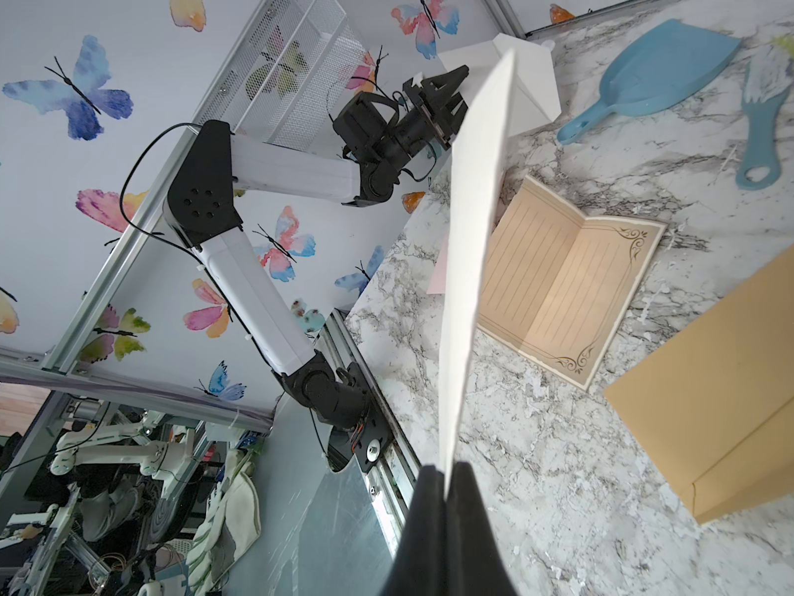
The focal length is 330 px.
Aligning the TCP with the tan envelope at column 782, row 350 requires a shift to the right.
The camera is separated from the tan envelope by twenty-six centimetres.
